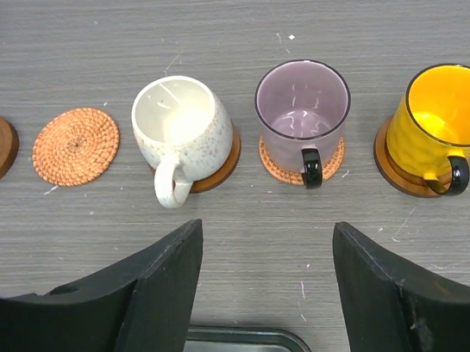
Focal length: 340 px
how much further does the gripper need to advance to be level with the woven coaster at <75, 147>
Around 217 mm forward.
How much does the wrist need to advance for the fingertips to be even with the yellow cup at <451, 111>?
That'd be 203 mm.
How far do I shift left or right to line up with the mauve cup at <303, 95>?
It comes to 38 mm to the right.
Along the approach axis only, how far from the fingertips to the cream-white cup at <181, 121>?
Something like 197 mm.
